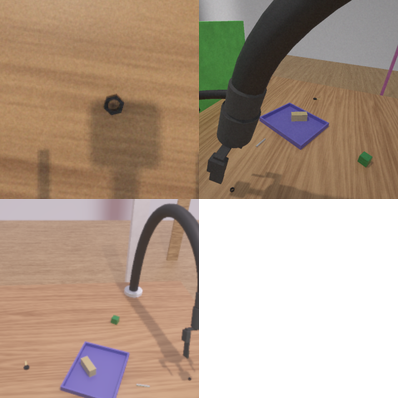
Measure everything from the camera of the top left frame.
The range from the camera to the nut seen at (113,110) is 22 cm.
The Euclidean distance from the spot at (62,130) to the nut seen at (113,110) measures 3 cm.
The photo places the spot at (116,164) at a depth of 23 cm.
The depth at the spot at (15,190) is 23 cm.
The 3D distance between the spot at (116,164) and the spot at (15,190) comes to 6 cm.
The range from the camera to the spot at (68,4) is 21 cm.
The depth at the spot at (37,47) is 22 cm.
